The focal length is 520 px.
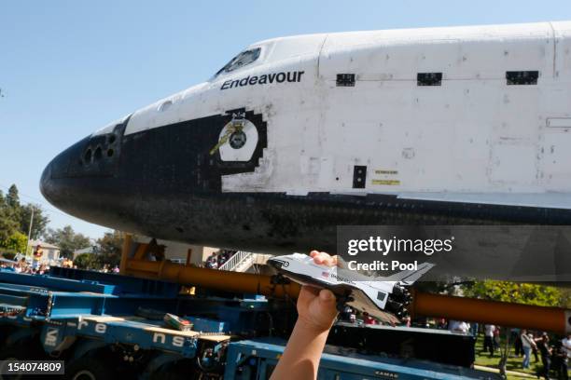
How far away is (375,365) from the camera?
13.1 ft

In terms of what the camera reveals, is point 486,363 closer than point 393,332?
No

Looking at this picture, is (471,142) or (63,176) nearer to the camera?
(471,142)

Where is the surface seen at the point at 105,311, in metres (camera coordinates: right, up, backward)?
(-1.84, -1.25, -5.29)

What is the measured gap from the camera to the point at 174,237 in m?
6.21

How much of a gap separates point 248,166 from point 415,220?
187cm

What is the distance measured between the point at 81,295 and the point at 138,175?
1.61 m

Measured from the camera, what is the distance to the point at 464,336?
19.5 feet

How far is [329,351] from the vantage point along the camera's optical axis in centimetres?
465

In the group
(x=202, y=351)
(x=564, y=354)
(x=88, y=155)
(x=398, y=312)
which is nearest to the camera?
(x=398, y=312)

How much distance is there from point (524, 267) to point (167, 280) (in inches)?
155

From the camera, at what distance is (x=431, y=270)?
5258 mm

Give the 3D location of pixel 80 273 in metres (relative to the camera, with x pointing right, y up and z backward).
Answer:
(-2.60, -1.06, -6.56)

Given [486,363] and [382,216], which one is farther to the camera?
[486,363]

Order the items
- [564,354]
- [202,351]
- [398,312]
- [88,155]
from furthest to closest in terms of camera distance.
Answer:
[564,354]
[88,155]
[202,351]
[398,312]

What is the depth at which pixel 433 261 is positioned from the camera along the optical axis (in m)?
5.18

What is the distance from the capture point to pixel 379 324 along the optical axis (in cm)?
655

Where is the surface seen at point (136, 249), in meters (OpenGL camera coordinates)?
(-1.91, -0.76, -6.63)

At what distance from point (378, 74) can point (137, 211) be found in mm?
3151

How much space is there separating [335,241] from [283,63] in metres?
2.13

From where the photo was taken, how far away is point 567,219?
445cm

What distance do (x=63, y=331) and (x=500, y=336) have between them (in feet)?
62.9

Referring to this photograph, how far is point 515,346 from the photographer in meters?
15.2
